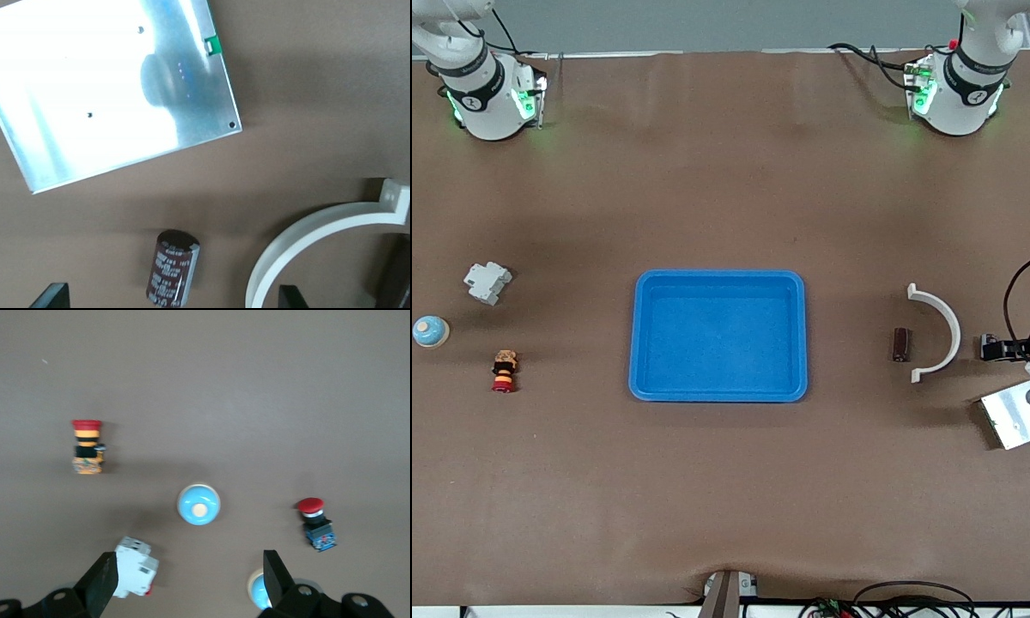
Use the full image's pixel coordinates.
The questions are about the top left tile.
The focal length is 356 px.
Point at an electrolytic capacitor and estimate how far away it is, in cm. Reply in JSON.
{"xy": [174, 270], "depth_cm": 23.4}
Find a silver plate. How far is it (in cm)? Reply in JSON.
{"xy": [97, 74], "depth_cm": 19.0}
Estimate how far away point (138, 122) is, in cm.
19.8
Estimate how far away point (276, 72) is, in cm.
22.6
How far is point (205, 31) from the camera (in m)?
0.184
